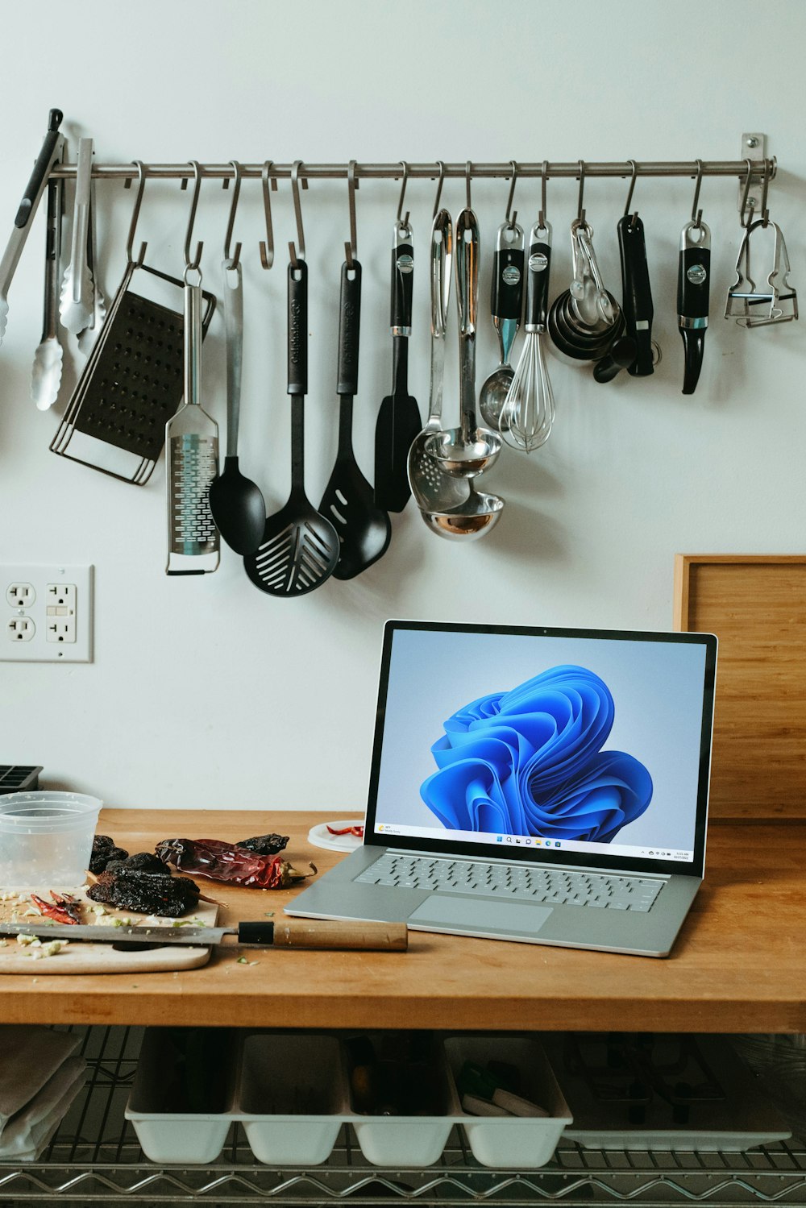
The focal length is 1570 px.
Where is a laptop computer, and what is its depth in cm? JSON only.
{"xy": [532, 788], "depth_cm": 148.8}
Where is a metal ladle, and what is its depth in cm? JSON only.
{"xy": [469, 436], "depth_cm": 160.5}
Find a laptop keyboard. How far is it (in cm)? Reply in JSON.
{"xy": [513, 881], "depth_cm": 143.0}
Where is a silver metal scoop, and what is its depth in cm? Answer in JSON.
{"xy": [419, 459], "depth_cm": 161.6}
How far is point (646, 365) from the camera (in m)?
1.62
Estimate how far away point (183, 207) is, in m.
1.65
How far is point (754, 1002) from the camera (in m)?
1.24
